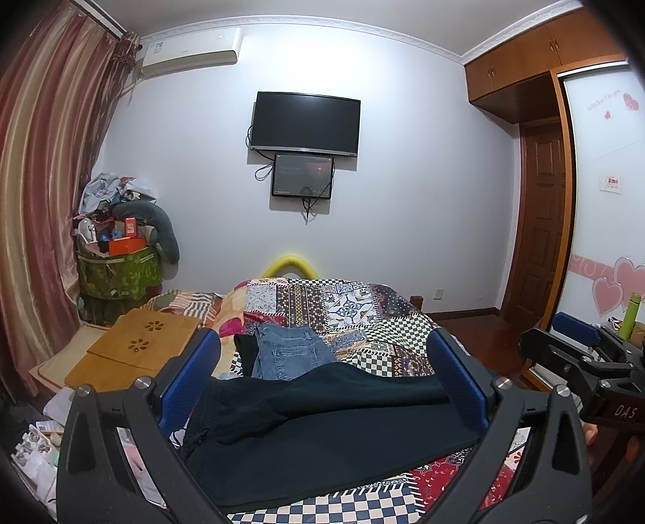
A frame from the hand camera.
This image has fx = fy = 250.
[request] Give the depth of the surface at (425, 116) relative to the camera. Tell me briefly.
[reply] Around 1652 mm.
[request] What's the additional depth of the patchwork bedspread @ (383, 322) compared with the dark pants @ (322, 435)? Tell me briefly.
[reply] That's about 521 mm.
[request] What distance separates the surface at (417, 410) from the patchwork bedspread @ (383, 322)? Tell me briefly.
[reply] Straight line: 463 mm.
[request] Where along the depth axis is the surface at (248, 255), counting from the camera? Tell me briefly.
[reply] Maybe 1724 mm.
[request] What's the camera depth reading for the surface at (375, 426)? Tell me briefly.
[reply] That's 347 mm.
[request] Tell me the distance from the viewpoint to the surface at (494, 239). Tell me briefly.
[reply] It's about 2000 mm away.
